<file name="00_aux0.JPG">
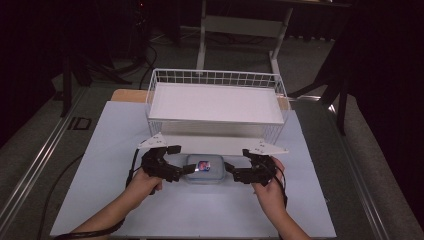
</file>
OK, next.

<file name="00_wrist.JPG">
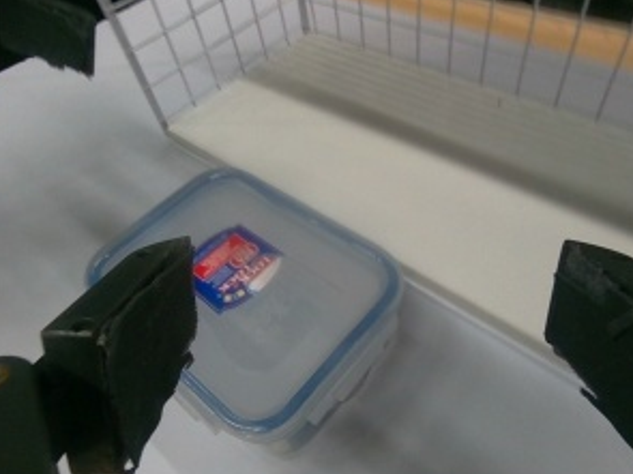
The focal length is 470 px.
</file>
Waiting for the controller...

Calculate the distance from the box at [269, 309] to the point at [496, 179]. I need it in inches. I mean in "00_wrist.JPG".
~6.1 inches
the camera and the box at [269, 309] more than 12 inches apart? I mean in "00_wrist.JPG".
No
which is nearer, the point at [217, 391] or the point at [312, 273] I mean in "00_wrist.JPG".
The point at [217, 391]
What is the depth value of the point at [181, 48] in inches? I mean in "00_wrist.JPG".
~17.0 inches
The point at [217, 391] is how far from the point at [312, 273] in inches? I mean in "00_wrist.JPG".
~2.3 inches
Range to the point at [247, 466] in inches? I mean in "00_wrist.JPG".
~7.6 inches
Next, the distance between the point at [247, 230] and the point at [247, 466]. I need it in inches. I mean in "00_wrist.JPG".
~3.9 inches
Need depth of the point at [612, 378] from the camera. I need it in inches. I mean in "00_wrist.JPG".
~3.0 inches
